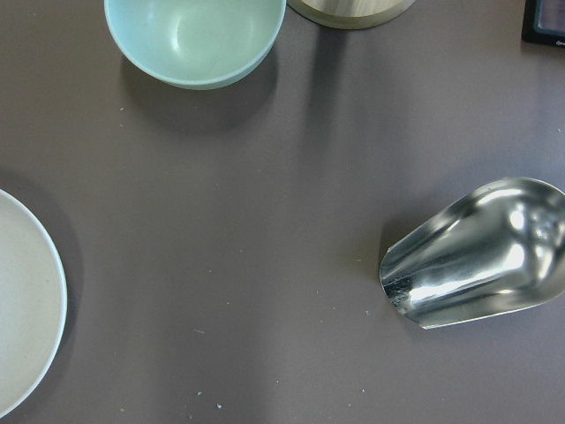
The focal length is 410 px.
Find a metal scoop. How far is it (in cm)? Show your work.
Pixel: (477, 257)
Edge pixels: (464, 196), (488, 316)
Size in pixels = sqrt((488 - 464)^2 + (316 - 196)^2) = 122 px
True size ≈ 9.5 cm
Depth = focal length * true size / size in pixels = 410 * 9.5 / 122 = 31.9 cm
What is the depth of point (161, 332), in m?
0.34
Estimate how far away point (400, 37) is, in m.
0.35
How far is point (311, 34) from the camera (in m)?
0.36
